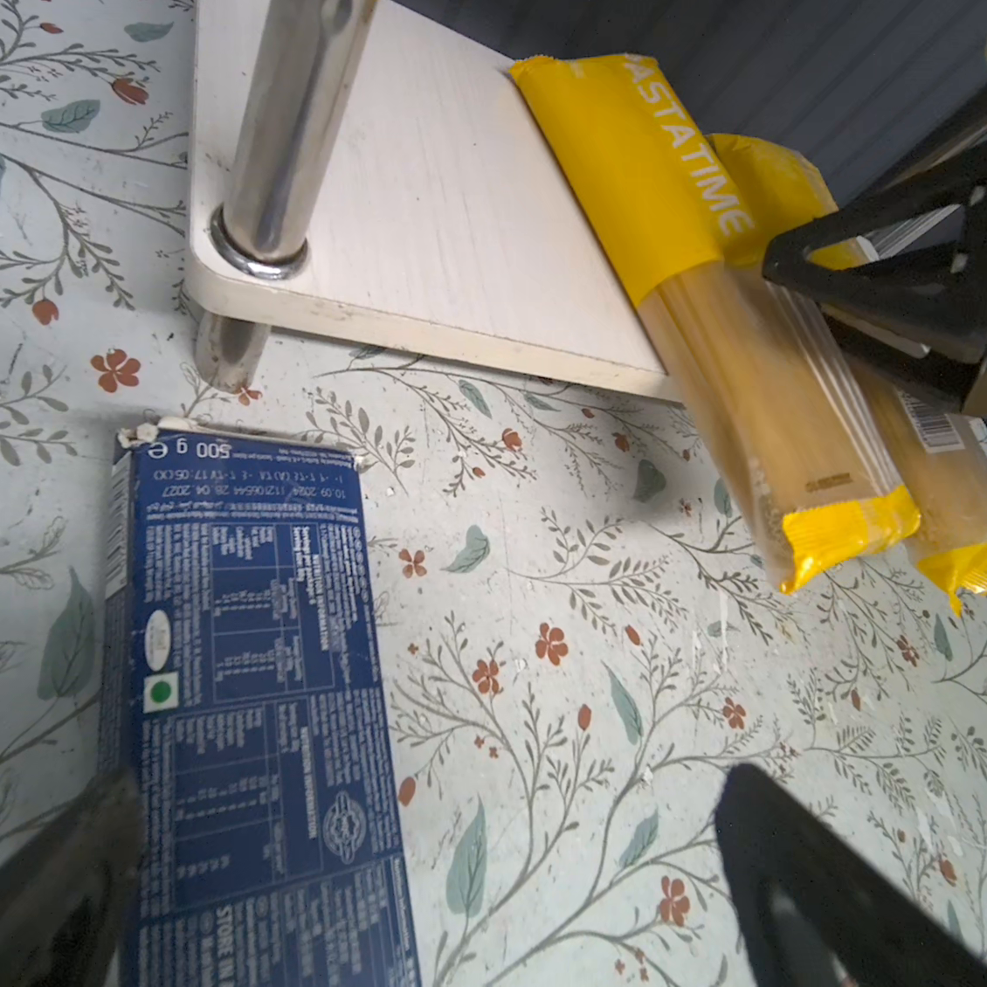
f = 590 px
What is the forward (approach-axis) distance from the jaw tips to the yellow PASTATIME bag at (688, 203)? I need it in centimetres. Roughly is fine. Write numbers in words.
Answer:
Twenty-four centimetres.
What is the forward (approach-axis) distance from the jaw tips to the box at (240, 715)? I need it in centimetres. Roughly is fine. Write numbers in words.
Answer:
Five centimetres.
vertical distance from gripper axis to the yellow PASTATIME bag at (688, 203) (end-effector frame)? I need it in centimetres. Roughly is fine. Write numbers in words.
Answer:
Seven centimetres up.
how far sideways is the yellow PASTATIME bag at (688, 203) from the tool tip
I need it in centimetres. Roughly is fine. Write numbers in words.
Answer:
Thirteen centimetres right.
Before grasping the box at (240, 715), should you move the gripper right? (Y/N)
Answer:
N.
